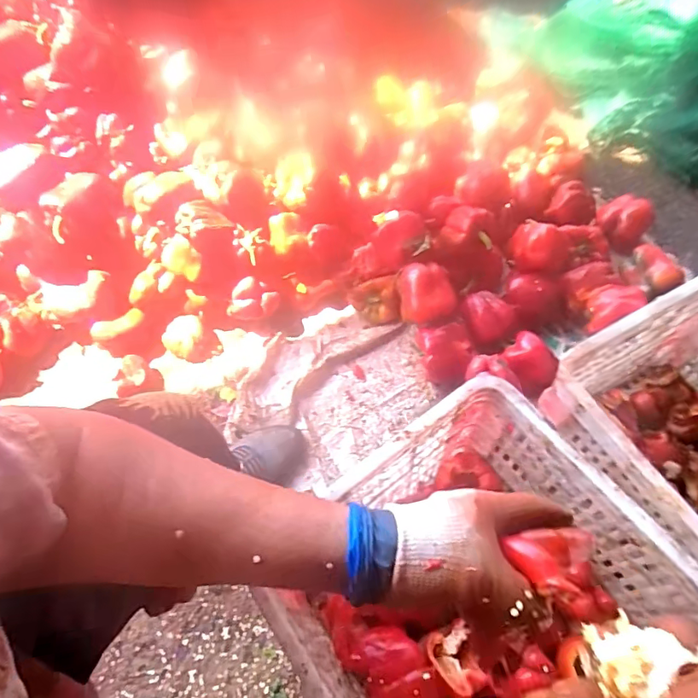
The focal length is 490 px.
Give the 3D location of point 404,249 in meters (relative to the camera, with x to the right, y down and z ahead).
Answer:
(0.097, -0.175, 0.858)

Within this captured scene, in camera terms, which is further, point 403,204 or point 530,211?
point 530,211

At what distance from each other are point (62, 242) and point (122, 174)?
185 millimetres

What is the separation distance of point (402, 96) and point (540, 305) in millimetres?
546

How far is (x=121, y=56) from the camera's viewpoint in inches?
34.33

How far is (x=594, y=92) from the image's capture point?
113.7 centimetres

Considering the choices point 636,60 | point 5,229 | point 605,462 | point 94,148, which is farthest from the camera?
point 636,60

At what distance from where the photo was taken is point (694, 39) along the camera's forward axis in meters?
1.012

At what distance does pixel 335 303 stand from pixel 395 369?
0.563 feet

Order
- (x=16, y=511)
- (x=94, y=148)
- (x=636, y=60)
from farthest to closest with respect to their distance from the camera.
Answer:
1. (x=636, y=60)
2. (x=94, y=148)
3. (x=16, y=511)

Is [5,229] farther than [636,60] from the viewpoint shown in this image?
No

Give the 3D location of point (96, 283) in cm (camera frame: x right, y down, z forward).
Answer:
(-46.1, -11.9, 89.4)

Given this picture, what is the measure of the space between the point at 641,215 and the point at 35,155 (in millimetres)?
1126

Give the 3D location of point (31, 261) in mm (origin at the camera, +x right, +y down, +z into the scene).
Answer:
(-563, -155, 867)

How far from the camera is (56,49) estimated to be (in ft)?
2.976

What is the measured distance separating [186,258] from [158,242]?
0.059 m

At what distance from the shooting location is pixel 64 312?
2.952 feet

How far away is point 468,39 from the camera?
3.365 ft

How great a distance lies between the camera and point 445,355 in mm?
822

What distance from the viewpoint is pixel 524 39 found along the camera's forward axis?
4.234 feet

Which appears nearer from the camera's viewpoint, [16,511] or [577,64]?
[16,511]

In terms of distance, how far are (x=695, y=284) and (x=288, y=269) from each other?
24.30 inches

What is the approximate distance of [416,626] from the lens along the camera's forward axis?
0.637m
